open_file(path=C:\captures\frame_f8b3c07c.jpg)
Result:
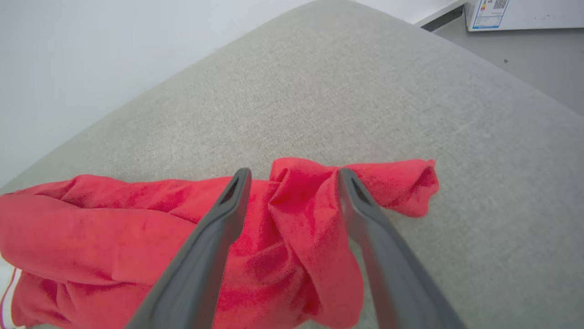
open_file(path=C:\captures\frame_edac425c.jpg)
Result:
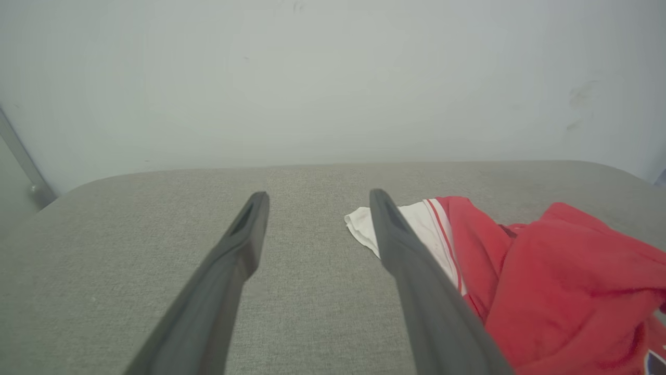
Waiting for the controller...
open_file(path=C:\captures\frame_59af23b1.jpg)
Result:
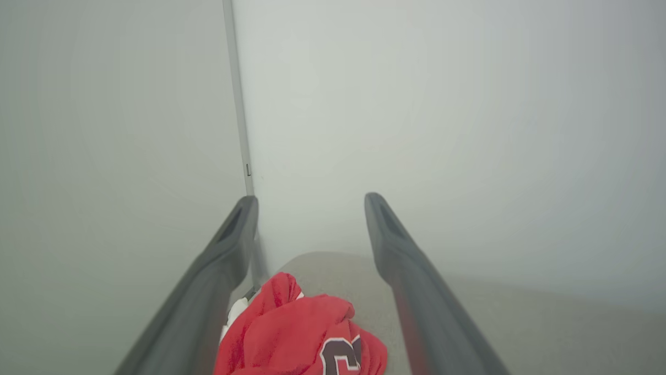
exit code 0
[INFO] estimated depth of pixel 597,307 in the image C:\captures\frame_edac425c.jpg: 150 mm.
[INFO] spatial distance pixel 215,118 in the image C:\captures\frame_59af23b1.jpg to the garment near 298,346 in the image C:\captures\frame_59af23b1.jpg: 557 mm.
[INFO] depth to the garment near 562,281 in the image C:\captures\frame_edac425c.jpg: 169 mm.
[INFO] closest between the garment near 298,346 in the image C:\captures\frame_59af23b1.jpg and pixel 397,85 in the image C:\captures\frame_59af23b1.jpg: The garment near 298,346 in the image C:\captures\frame_59af23b1.jpg.
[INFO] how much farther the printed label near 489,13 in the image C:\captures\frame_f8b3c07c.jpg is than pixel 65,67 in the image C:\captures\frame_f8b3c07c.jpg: 97 mm.
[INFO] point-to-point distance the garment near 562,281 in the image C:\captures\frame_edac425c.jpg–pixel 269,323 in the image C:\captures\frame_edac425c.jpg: 221 mm.
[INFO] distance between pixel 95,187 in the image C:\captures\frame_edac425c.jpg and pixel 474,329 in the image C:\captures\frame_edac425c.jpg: 539 mm.
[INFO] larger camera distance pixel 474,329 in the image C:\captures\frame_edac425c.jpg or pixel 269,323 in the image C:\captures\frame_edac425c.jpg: Pixel 269,323 in the image C:\captures\frame_edac425c.jpg.
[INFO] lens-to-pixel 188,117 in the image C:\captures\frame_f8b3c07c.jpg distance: 269 mm.
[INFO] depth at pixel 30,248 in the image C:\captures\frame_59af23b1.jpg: 349 mm.
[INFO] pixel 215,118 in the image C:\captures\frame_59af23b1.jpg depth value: 639 mm.
